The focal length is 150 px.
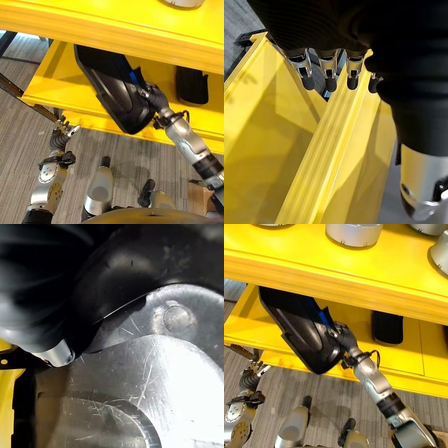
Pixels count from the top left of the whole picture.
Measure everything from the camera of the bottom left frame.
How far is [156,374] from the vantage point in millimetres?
87

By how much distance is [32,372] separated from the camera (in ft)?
0.417

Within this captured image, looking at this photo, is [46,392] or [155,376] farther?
[46,392]

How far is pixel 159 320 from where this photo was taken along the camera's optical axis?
9.5cm

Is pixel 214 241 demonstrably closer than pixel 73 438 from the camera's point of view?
Yes

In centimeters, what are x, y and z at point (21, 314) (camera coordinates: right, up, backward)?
(-4.1, 1.0, -6.7)

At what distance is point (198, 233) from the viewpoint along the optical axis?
0.248 feet

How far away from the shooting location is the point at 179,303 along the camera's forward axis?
92 mm

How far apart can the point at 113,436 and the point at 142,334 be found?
68 mm

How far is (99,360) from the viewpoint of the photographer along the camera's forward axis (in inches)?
4.22

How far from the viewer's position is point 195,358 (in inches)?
3.26

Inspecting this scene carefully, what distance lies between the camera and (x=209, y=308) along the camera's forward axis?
0.276ft

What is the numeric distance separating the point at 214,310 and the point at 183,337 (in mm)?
21

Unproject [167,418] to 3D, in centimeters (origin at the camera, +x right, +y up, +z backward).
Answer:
(3.1, -4.6, -8.1)

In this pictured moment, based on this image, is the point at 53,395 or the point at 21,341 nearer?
the point at 21,341

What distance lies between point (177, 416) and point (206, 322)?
0.176 feet

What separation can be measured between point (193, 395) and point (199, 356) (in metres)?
0.021
